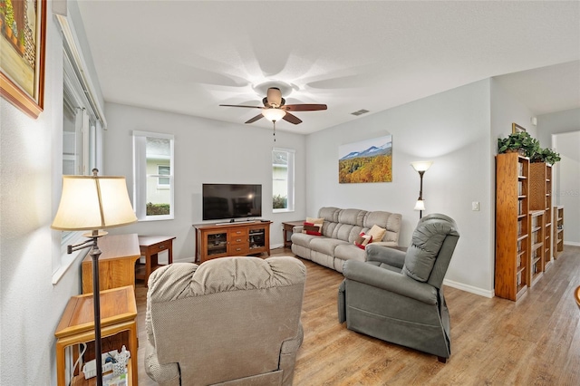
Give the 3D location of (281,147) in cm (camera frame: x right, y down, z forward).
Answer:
(-20, -109, 577)

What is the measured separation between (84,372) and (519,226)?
15.3 ft

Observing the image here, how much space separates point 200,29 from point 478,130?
347cm

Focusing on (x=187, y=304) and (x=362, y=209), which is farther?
(x=362, y=209)

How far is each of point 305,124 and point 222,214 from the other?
2543mm

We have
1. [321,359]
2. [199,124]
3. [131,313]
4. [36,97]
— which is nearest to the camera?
[36,97]

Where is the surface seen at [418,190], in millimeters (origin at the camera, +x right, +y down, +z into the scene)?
(2030, -36, 3854)

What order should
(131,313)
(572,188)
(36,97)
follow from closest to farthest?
1. (36,97)
2. (131,313)
3. (572,188)

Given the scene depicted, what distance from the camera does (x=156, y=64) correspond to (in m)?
2.71

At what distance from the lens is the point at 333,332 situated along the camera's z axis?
91.7 inches

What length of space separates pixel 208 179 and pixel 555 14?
15.8ft

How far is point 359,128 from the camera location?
15.9ft

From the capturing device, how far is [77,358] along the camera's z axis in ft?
5.16

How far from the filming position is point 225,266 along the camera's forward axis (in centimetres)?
117

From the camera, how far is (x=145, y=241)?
3.58 meters

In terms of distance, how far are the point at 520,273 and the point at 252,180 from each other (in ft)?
15.1

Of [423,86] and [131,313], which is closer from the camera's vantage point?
[131,313]

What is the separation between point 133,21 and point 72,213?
6.01 feet

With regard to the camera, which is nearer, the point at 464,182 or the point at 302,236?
the point at 464,182

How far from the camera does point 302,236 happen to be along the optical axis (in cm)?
472

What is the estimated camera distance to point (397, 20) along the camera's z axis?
2.00m

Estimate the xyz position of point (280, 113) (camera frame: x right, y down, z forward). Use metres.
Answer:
(-0.12, -1.03, 3.16)

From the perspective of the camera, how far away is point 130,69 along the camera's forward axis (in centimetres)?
282
